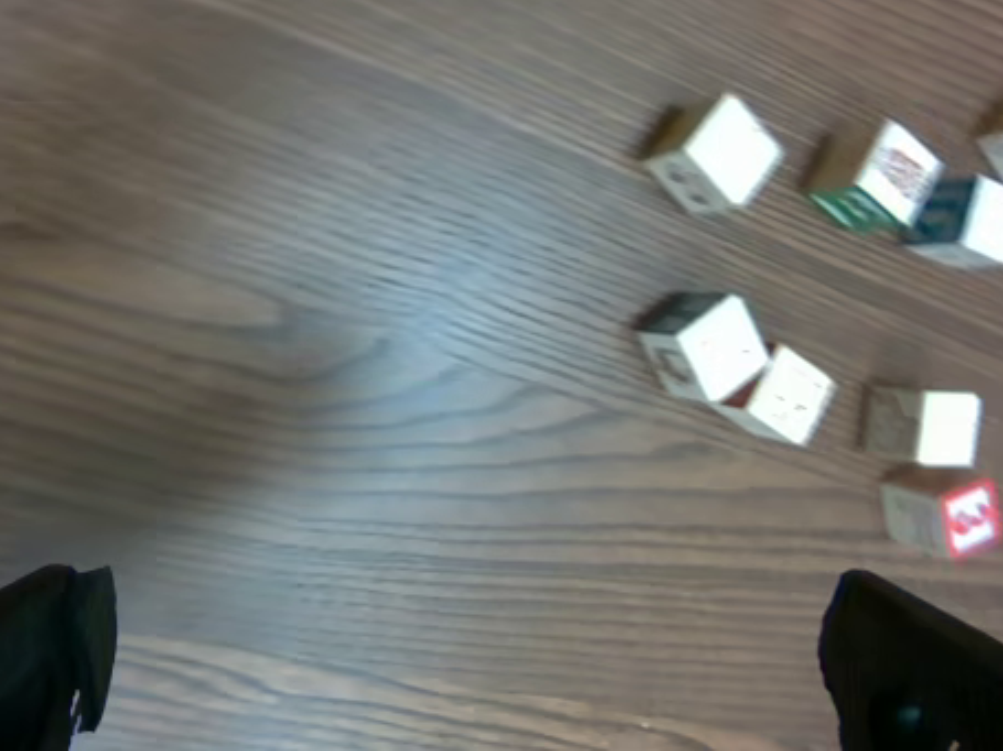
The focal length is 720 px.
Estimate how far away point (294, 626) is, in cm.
25.8
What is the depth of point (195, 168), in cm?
23.5
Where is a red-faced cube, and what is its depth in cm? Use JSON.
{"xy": [940, 501], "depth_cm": 30.3}
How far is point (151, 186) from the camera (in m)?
0.231
